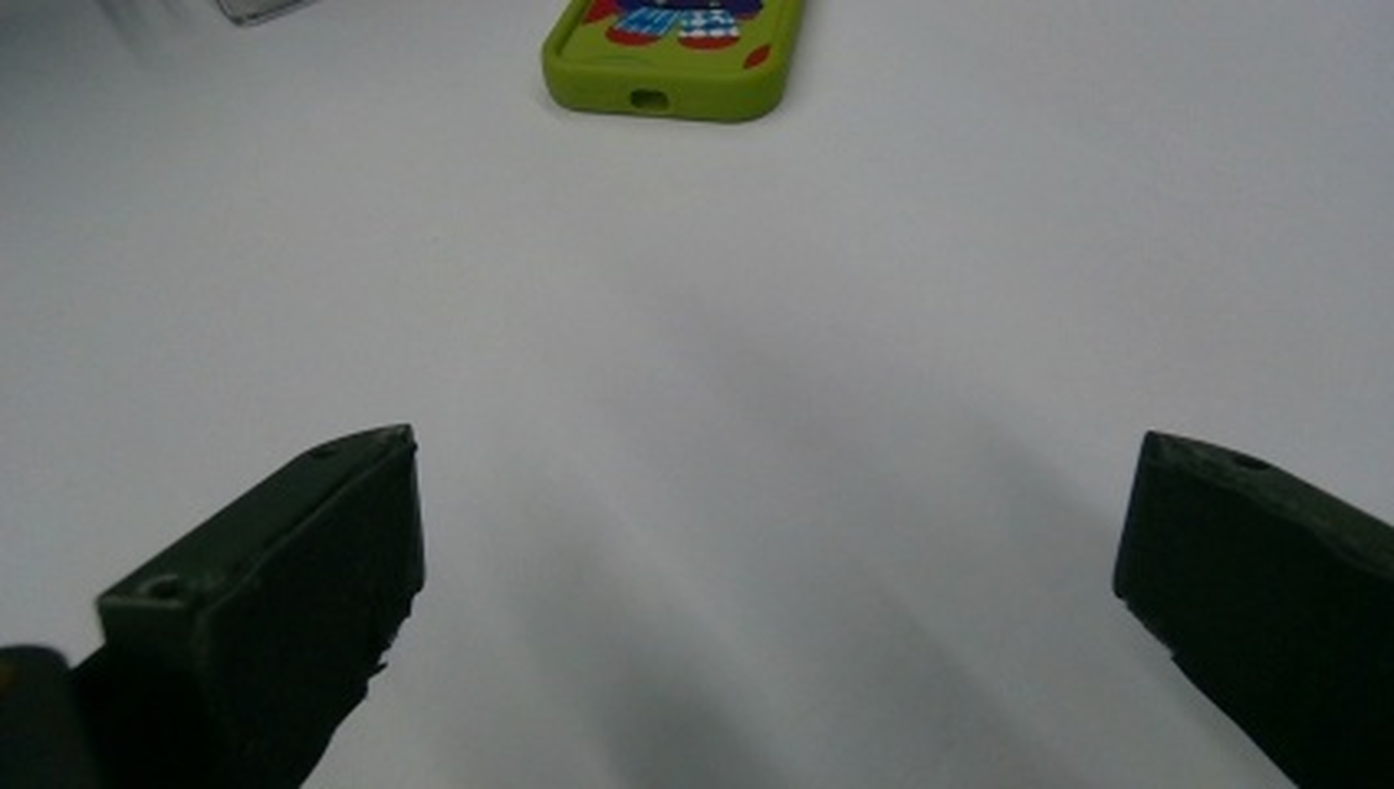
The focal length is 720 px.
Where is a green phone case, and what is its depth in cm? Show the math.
Position in the image: (665, 57)
Edges: (544, 60), (787, 60)
Size in pixels = 787 - 544 = 243 px
True size ≈ 7.3 cm
Distance = focal length × true size / size in pixels = 720 × 7.3 / 243 = 21.6 cm
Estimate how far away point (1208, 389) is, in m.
0.148
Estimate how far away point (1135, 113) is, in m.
0.200
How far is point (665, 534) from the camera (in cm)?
14.0
